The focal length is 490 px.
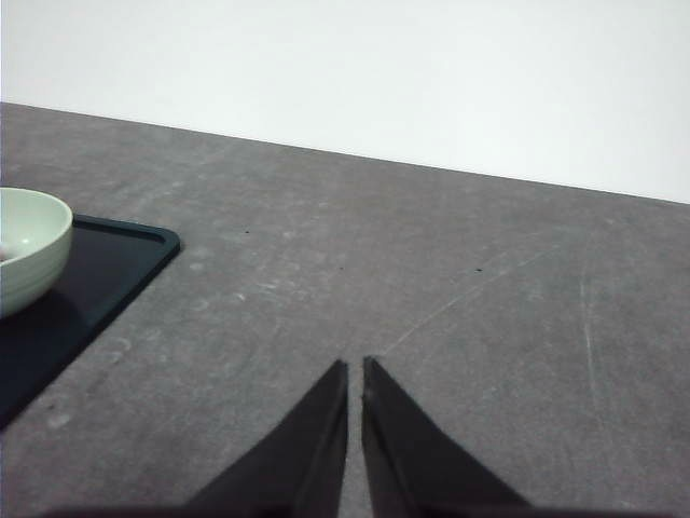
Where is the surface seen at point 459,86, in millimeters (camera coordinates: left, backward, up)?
(-143, -662, 231)

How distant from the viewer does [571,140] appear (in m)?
0.68

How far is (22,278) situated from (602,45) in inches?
26.26

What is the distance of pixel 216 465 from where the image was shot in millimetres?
251

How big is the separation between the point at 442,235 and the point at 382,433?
17.44 inches

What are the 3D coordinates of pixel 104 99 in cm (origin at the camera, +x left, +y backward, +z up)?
(37.5, -73.4, 23.6)

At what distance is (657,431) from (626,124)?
0.49m

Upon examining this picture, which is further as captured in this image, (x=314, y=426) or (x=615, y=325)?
(x=615, y=325)

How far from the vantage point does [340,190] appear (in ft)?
1.96

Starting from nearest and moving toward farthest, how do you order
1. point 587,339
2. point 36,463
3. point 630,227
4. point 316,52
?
point 36,463, point 587,339, point 630,227, point 316,52

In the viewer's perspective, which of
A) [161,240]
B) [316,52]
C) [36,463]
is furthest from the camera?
[316,52]

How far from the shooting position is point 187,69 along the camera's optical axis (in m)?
0.70

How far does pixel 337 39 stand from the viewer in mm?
653

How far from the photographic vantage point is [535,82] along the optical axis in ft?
2.13

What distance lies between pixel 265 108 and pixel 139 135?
180 mm

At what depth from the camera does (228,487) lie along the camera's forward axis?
0.07 m

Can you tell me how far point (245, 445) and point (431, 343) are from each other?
0.502 ft

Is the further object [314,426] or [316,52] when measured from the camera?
[316,52]

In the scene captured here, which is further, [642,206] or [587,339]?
[642,206]

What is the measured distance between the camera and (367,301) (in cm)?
39.5

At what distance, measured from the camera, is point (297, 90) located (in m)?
0.69

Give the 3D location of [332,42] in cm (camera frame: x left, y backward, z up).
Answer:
(2.9, -65.6, 28.8)

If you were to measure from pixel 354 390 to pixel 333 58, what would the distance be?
50.4cm
